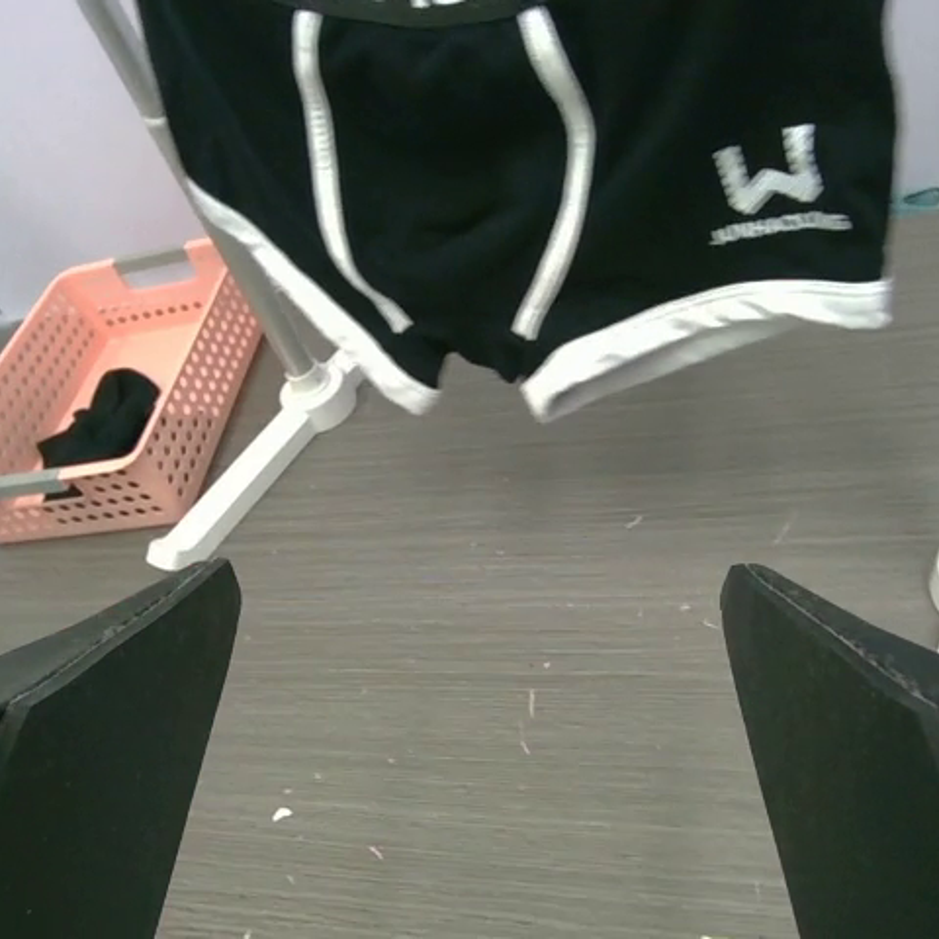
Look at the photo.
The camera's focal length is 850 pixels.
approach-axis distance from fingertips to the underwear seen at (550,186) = 23.0 centimeters
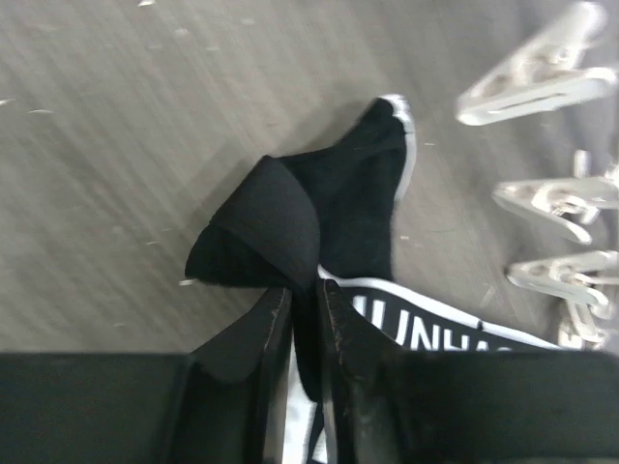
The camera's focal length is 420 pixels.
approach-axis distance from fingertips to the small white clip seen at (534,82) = 5.1 centimeters
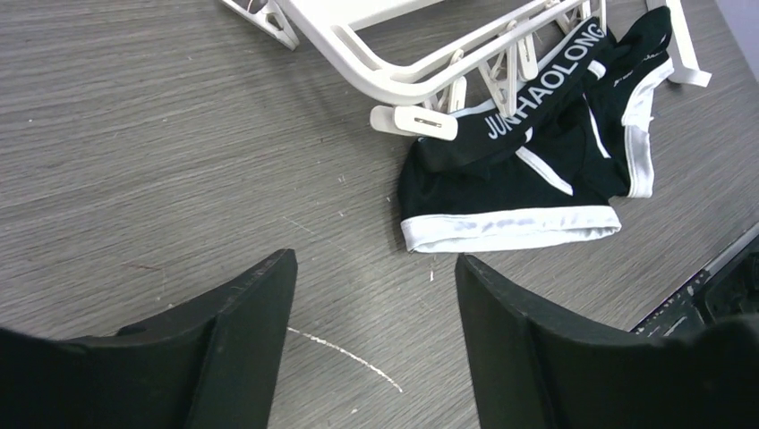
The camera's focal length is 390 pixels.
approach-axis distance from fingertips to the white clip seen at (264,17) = 16.9 centimeters
